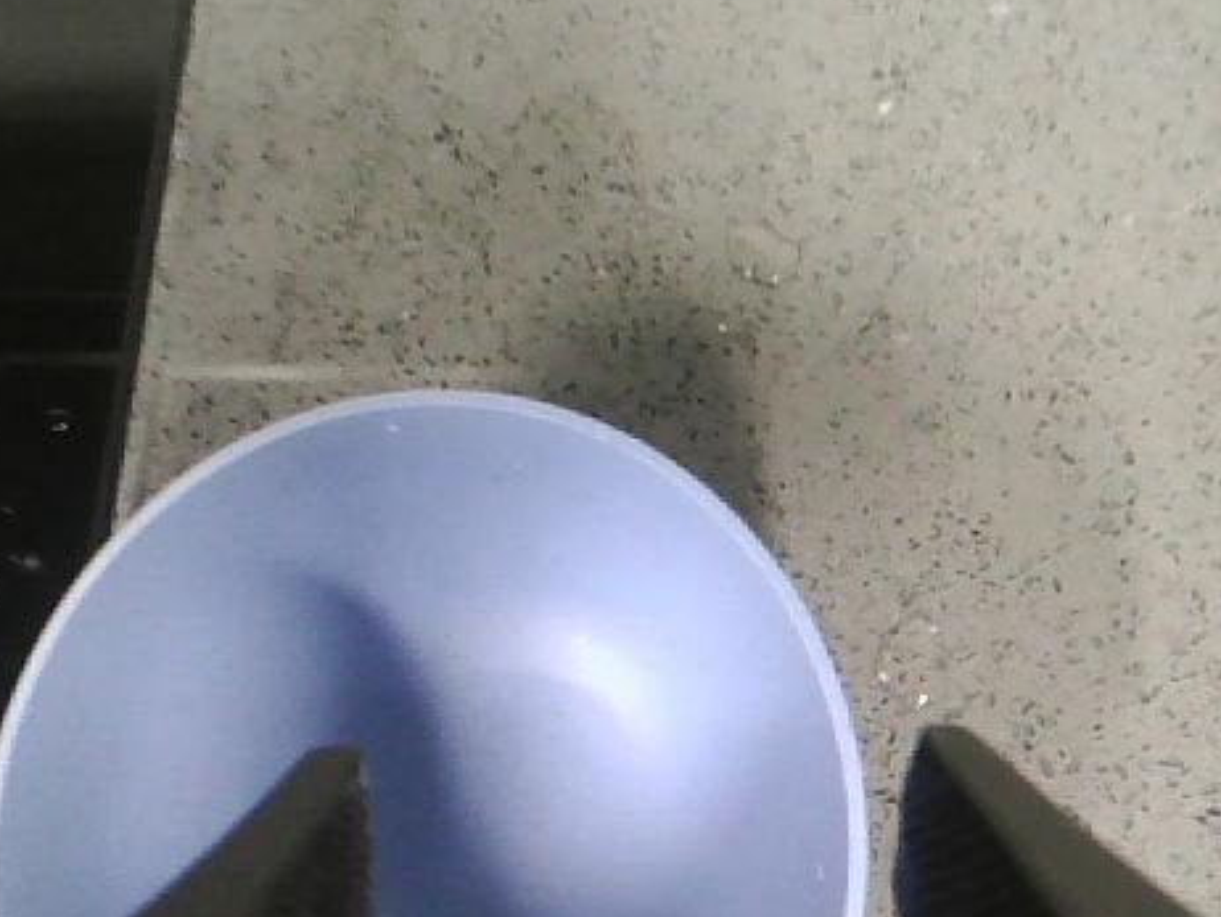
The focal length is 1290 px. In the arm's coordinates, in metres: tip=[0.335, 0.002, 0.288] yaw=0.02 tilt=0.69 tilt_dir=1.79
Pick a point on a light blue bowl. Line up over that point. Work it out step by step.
Light blue bowl: at (471, 587)
Where the gripper would land: (761, 861)
Gap right in the image ≈ -0.062 m
Gap up in the image ≈ 0.060 m
Image right, in the arm's axes = (cos(yaw), sin(yaw)) = (cos(0.02), sin(0.02)) = (1.000, 0.020)
Image up, in the arm's axes = (-sin(yaw), cos(yaw)) = (-0.020, 1.000)
Move = gap right × image right + gap up × image up = -0.062 × (1.000, 0.020) + 0.060 × (-0.020, 1.000) = (-0.063, 0.059) m
New position = tip + move = (0.335, 0.002) + (-0.063, 0.059) = (0.272, 0.061) m
Distance to move = √((-0.063)² + 0.059²) = 0.086 m
Lined up to begin with (within 0.02 m)? 0.086 ≥ 0.02, so no
